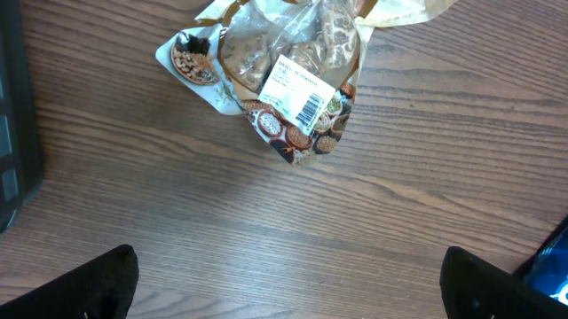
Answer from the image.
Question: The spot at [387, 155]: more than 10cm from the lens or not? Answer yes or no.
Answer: Yes

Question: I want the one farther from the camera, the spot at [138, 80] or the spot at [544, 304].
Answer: spot at [138, 80]

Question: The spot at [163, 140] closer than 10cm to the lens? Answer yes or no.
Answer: No

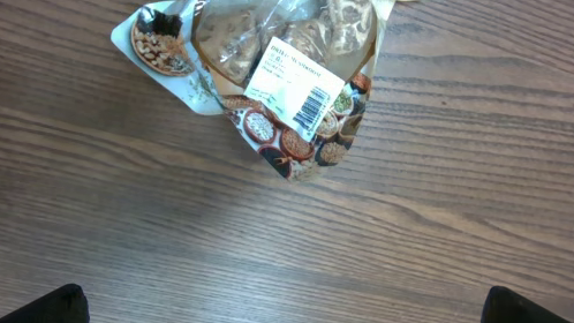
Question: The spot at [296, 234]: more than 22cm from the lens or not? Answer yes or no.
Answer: Yes

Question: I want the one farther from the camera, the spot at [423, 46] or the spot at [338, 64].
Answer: spot at [423, 46]

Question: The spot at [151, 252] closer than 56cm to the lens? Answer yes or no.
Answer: Yes

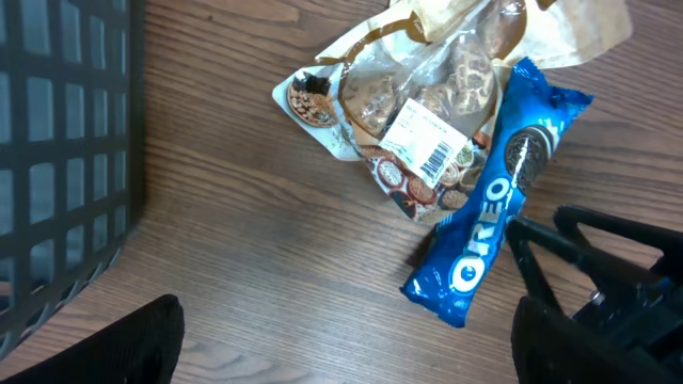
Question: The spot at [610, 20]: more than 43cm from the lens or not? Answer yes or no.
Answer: No

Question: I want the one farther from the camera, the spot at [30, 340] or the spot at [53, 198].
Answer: spot at [30, 340]

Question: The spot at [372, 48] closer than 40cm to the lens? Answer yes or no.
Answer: Yes

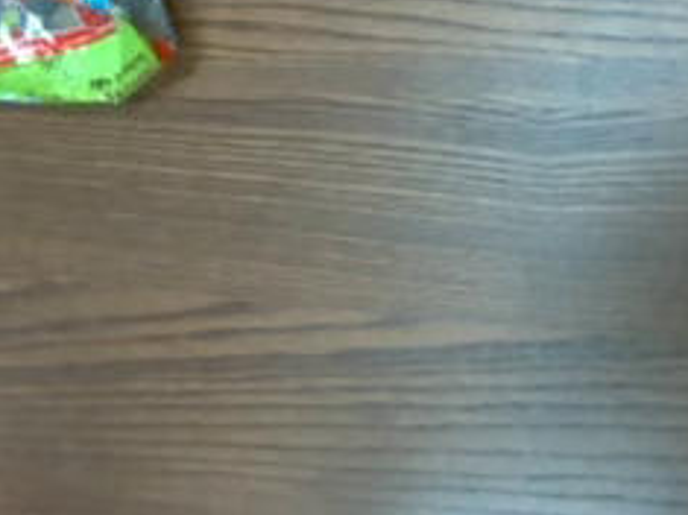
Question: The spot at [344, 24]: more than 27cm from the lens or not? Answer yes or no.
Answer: Yes

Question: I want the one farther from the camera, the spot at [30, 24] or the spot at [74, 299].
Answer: spot at [74, 299]

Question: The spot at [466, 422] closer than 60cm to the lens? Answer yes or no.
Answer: Yes

